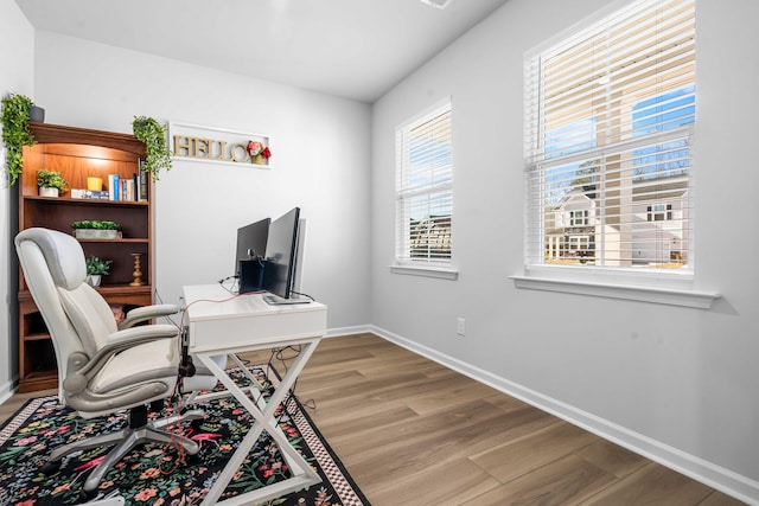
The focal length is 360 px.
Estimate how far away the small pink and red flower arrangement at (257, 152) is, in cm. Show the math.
Opposite edges: (246, 151), (271, 151)
Physical size ≈ 25.1 cm
Size in the image = 271 - 246 = 25 px
Distance from the camera = focal length · physical size / size in the image = 360 · 25.1 / 25 = 361.4 cm
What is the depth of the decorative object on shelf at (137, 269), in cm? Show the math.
Opposite edges: (137, 252), (137, 286)
Physical size ≈ 27.9 cm
Size in the image = 286 - 252 = 34 px
Distance from the camera = focal length · physical size / size in the image = 360 · 27.9 / 34 = 295.4 cm
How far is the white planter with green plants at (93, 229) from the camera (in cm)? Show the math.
Opposite edges: (72, 229), (120, 229)
Physical size ≈ 37.6 cm
Size in the image = 120 - 72 = 48 px
Distance from the camera = focal length · physical size / size in the image = 360 · 37.6 / 48 = 282.0 cm
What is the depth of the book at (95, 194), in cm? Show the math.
Opposite edges: (82, 194), (108, 195)
Physical size ≈ 21.1 cm
Size in the image = √((108 - 82)² + (195 - 194)²) = 26 px
Distance from the camera = focal length · physical size / size in the image = 360 · 21.1 / 26 = 292.2 cm
